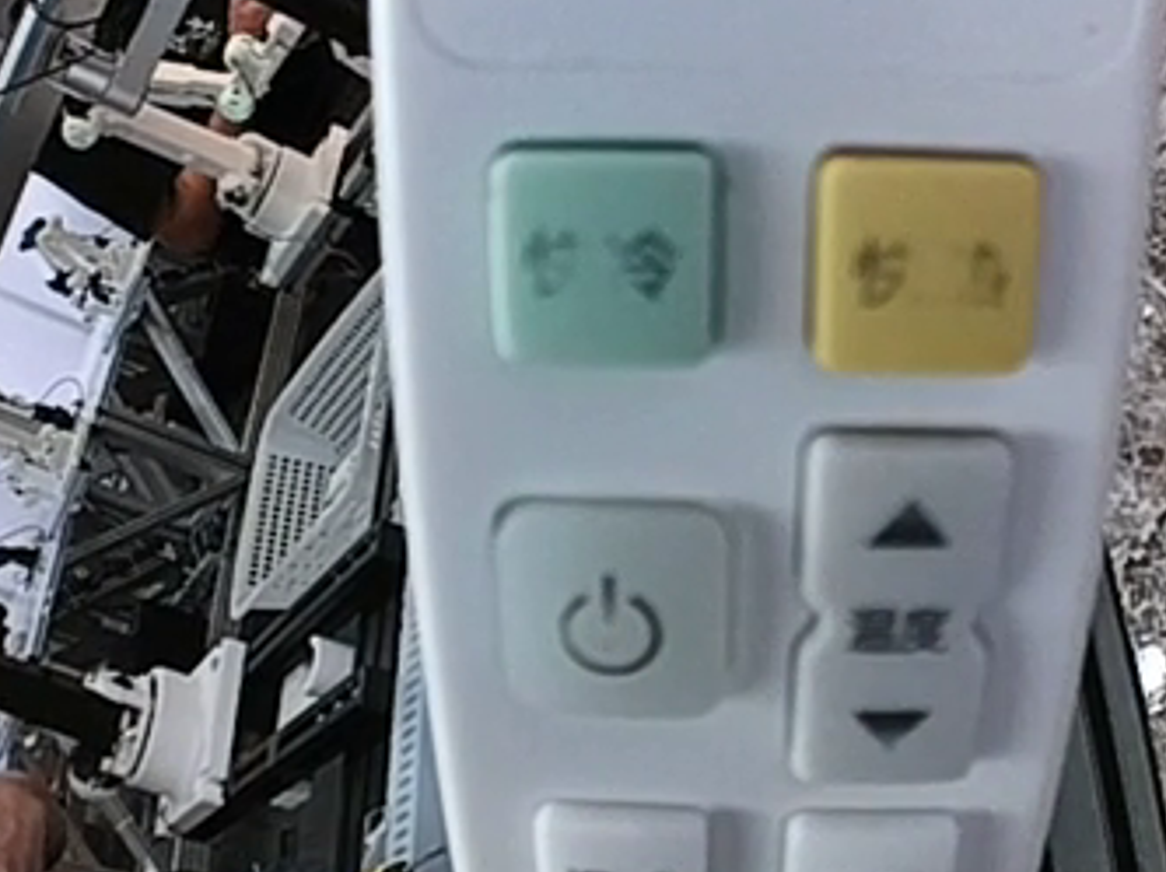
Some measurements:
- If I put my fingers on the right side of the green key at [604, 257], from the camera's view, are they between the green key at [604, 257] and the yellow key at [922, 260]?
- yes
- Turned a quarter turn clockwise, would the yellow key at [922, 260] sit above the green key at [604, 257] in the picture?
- no
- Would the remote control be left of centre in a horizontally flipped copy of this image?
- yes
